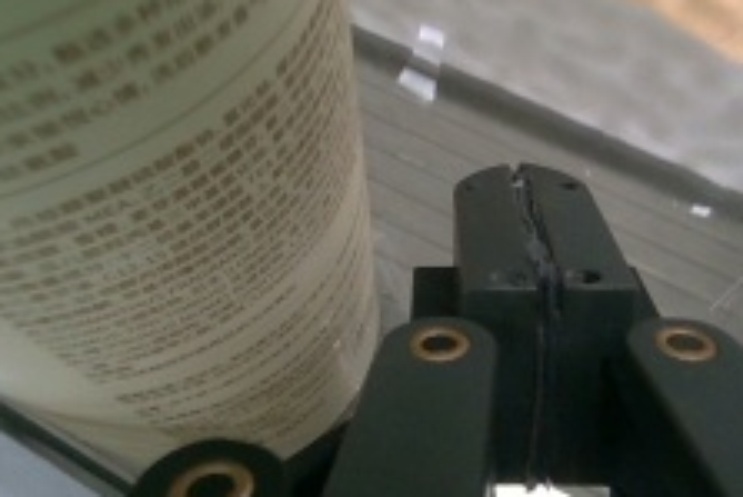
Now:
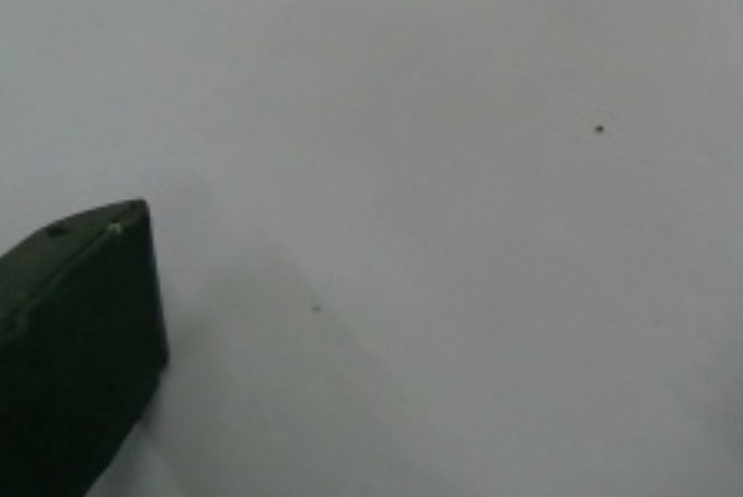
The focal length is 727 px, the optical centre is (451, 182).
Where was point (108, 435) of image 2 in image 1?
on the gripper
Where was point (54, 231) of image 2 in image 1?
on the gripper
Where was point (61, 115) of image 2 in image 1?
out of view
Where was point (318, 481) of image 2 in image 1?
out of view
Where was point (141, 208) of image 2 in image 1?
on the gripper
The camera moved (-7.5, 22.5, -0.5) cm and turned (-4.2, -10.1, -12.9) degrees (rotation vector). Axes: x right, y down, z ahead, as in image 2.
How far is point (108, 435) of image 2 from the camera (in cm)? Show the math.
Match in image 1: it moves with the camera, so can't triangulate
Depth by eye: about 7.3 cm
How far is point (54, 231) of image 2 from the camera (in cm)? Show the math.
Match in image 1: it moves with the camera, so can't triangulate
Depth by eye: about 7.5 cm
